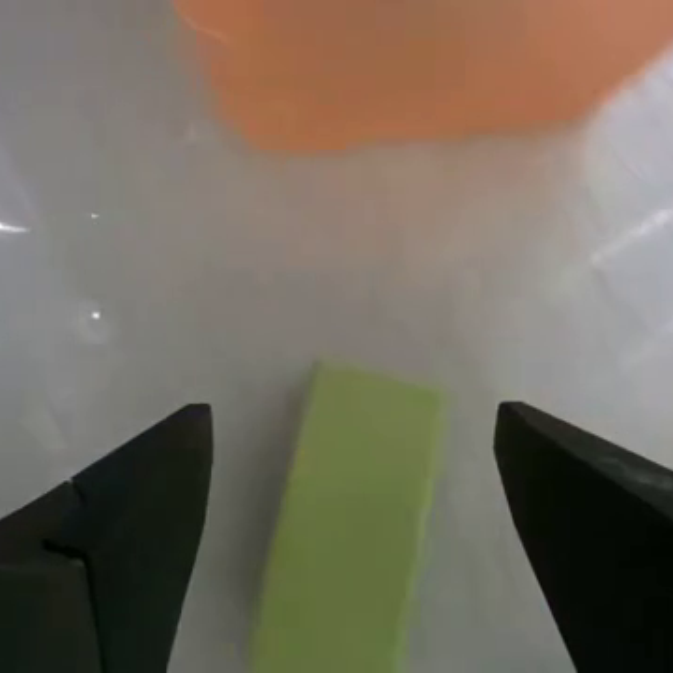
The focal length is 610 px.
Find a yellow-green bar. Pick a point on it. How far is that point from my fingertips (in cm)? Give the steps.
Where the fingertips would meet: pixel (372, 440), depth ≈ 10.9 cm
Yellow-green bar: pixel (350, 505), depth ≈ 11.6 cm
Forward = object depth - fingertip depth = 11.6 - 10.9 = 0.7 cm
Right of the fingertips ≈ -0.4 cm
Down from the fingertips ≈ 1.4 cm
Straight-line distance = √(forward² + right² + down²) = √(0.7² + (-0.4)² + 1.4²) = 1.6 cm
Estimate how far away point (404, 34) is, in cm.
11.8
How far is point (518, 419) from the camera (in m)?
0.099
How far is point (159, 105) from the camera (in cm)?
15.7
